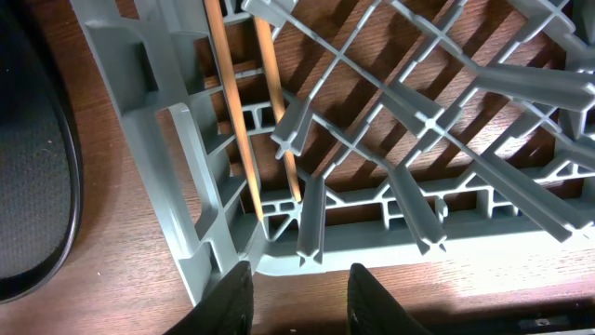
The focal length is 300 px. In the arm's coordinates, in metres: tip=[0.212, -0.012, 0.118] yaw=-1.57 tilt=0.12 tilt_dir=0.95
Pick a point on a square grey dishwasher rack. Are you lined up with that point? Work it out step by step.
Square grey dishwasher rack: at (559, 222)
Where the gripper would land: (313, 153)
Error right in the picture: about 0.103 m
Error up in the picture: about 0.003 m
Picture right, in the arm's axes = (cos(yaw), sin(yaw)) = (cos(-1.57), sin(-1.57)) = (0.001, -1.000)
Picture up, in the arm's axes = (-sin(yaw), cos(yaw)) = (1.000, 0.001)
Move = error right * picture right + error up * picture up = 0.103 * (0.001, -1.000) + 0.003 * (1.000, 0.001) = (0.003, -0.103) m
Goal = tip + move = (0.212, -0.012) + (0.003, -0.103) = (0.215, -0.115) m
Distance to move = sqrt(0.003^2 + (-0.103)^2) = 0.103 m
Lined up (within 0.02 m)? 0.103 >= 0.02, so no
